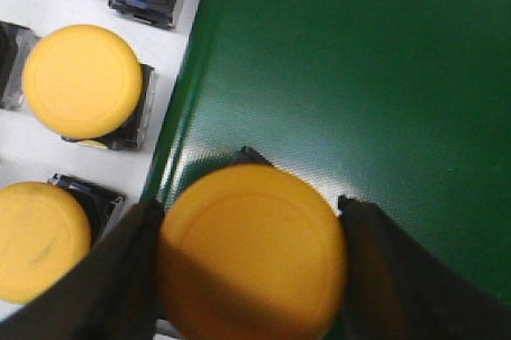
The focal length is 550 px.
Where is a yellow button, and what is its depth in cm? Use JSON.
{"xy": [253, 259], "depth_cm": 11.0}
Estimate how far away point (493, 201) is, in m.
0.191
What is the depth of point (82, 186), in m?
0.228
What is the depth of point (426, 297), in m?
0.080
